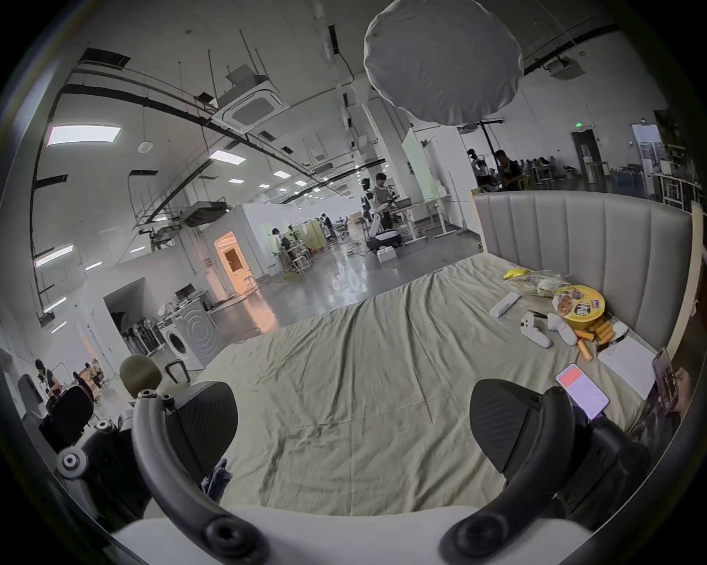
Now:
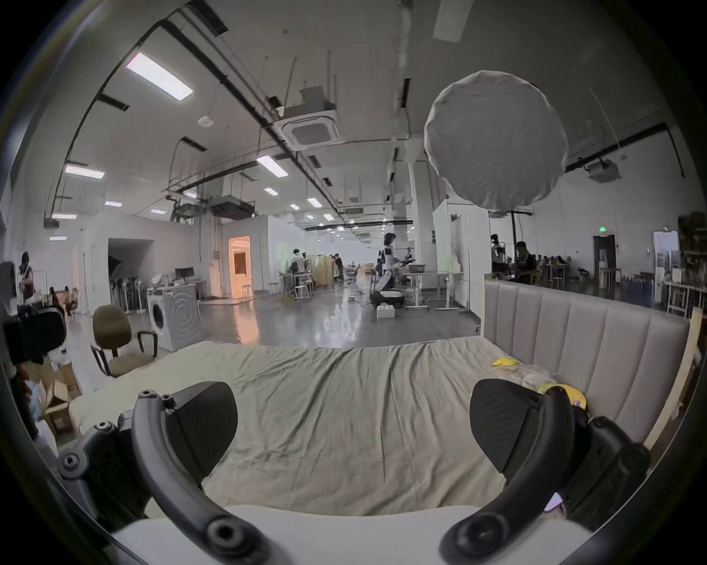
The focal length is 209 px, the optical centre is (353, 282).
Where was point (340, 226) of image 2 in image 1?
[316, 187]
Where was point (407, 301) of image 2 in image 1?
[404, 238]
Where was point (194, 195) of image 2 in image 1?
[165, 217]
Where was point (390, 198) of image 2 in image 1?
[355, 143]
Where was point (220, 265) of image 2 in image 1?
[215, 269]
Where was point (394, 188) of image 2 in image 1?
[355, 132]
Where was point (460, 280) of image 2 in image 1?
[449, 202]
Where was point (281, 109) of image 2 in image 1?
[214, 102]
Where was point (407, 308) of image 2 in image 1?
[406, 244]
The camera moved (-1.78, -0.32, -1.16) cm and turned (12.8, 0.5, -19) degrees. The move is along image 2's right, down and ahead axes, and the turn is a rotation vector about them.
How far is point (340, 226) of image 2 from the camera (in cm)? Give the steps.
Same point in image 1: (316, 187)
Lens distortion: too large to triangulate
Estimated depth: about 767.7 cm
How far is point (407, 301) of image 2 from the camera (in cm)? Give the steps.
Same point in image 1: (404, 238)
Lens distortion: small
Corrected for the turn = (404, 238) rotated by (-12.8, -0.5, 19) degrees = (405, 303)
Parallax in x = 405 - 407 = -2 px, too small to triangulate
Estimated depth: about 459.0 cm
